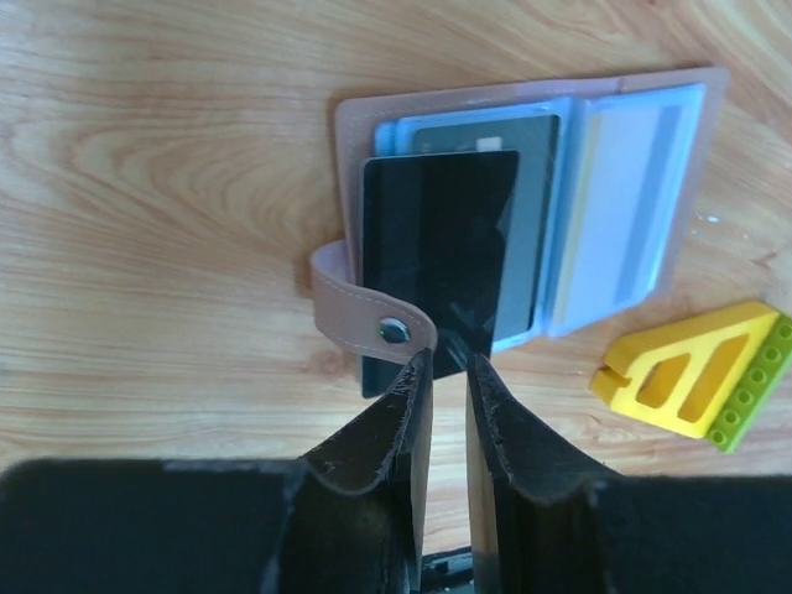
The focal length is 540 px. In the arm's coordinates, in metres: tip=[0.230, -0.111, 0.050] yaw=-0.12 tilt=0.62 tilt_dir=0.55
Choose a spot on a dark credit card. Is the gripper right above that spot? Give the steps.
Dark credit card: at (438, 241)
Where the gripper would land: (426, 340)
Gap right in the picture ≈ 0.014 m
Gap up in the picture ≈ 0.022 m
Picture right, in the arm's axes = (cos(yaw), sin(yaw)) = (cos(-0.12), sin(-0.12)) = (0.993, -0.120)
Picture up, in the arm's axes = (-sin(yaw), cos(yaw)) = (0.120, 0.993)
Move = gap right × picture right + gap up × picture up = 0.014 × (0.993, -0.120) + 0.022 × (0.120, 0.993) = (0.017, 0.020) m
Goal = tip + move = (0.230, -0.111) + (0.017, 0.020) = (0.247, -0.091) m
Length of the move = √(0.017² + 0.020²) = 0.026 m
Lined up (within 0.02 m)? 0.026 ≥ 0.02, so no
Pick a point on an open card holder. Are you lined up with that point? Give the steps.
Open card holder: at (348, 161)
Where the gripper would land: (426, 340)
Gap right in the picture ≈ -0.011 m
Gap up in the picture ≈ 0.048 m
Picture right, in the arm's axes = (cos(yaw), sin(yaw)) = (cos(-0.12), sin(-0.12)) = (0.993, -0.120)
Picture up, in the arm's axes = (-sin(yaw), cos(yaw)) = (0.120, 0.993)
Move = gap right × picture right + gap up × picture up = -0.011 × (0.993, -0.120) + 0.048 × (0.120, 0.993) = (-0.005, 0.049) m
Goal = tip + move = (0.230, -0.111) + (-0.005, 0.049) = (0.225, -0.062) m
Length of the move = √((-0.005)² + 0.049²) = 0.049 m
Lined up (within 0.02 m)? 0.049 ≥ 0.02, so no
